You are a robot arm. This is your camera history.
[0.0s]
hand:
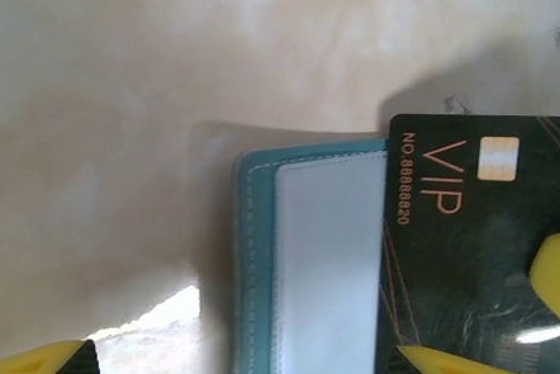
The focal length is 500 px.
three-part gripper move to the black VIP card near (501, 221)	Right by 6.6 centimeters, up by 0.8 centimeters and forward by 4.2 centimeters.
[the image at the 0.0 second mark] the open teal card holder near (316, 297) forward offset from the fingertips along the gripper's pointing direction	3.5 centimeters.
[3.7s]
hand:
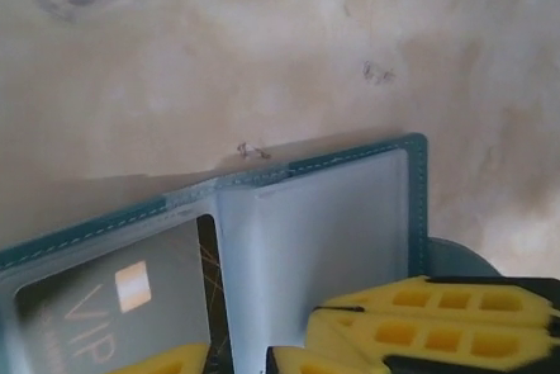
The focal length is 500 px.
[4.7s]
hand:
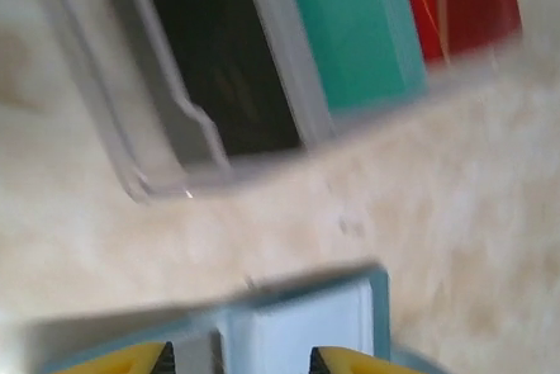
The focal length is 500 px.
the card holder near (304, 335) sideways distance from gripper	Right by 2.7 centimeters.
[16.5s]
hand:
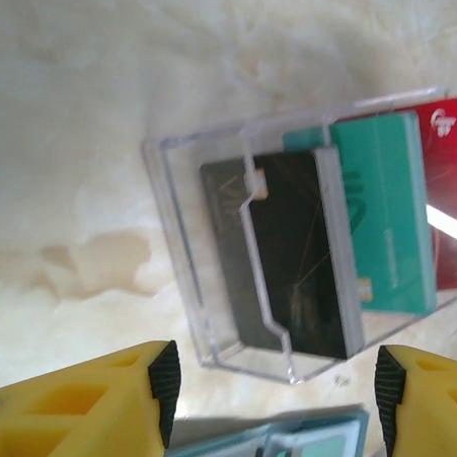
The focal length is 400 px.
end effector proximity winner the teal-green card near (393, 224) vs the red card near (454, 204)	The teal-green card.
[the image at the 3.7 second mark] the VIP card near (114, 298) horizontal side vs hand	Left.
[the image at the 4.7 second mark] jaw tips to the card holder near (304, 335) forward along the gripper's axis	9.4 centimeters.
